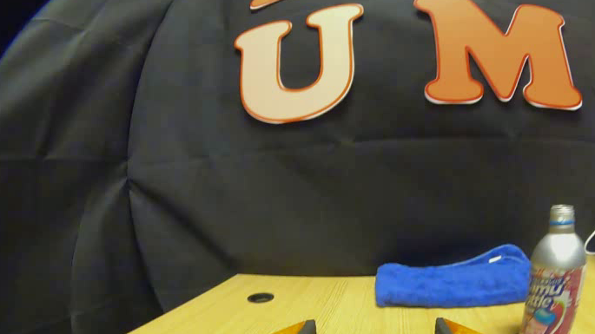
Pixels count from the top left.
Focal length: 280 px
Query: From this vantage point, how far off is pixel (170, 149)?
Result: Roughly 69.2 cm.
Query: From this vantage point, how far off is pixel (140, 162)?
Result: Roughly 68.3 cm.
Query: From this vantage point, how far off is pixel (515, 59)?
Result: Roughly 41.0 cm.
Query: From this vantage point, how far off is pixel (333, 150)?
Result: Roughly 58.4 cm.
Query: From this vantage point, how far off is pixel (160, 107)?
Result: Roughly 70.0 cm.
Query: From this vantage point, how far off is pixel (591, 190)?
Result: Roughly 35.9 cm.
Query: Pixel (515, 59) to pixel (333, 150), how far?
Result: Somewhere around 46.1 cm.
